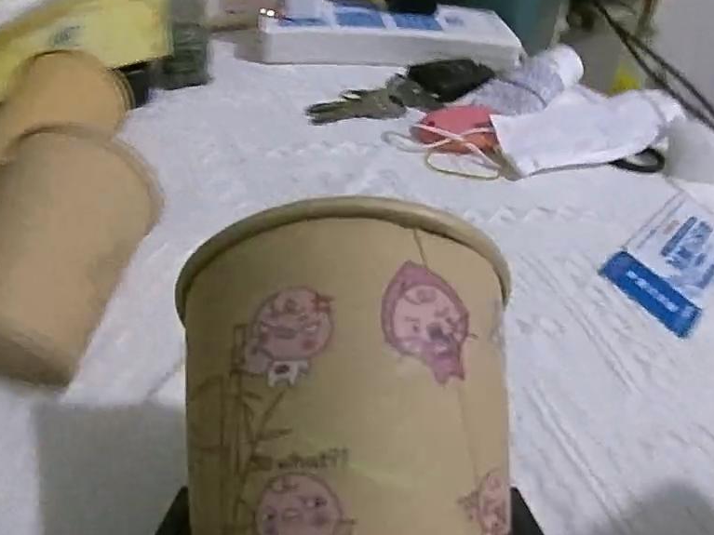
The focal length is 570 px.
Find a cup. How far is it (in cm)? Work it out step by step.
Pixel: (343, 324)
Opposite edges: (189, 467), (508, 464)
Apparent span = sqrt((508 - 189)**2 + (467 - 464)**2) = 319 px
Actual span ~ 5.4 cm
Distance from the camera = focal length * actual span / apparent span = 570 * 5.4 / 319 = 9.6 cm
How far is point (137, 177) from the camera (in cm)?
20.6
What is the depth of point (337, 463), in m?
0.083
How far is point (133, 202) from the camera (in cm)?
20.6
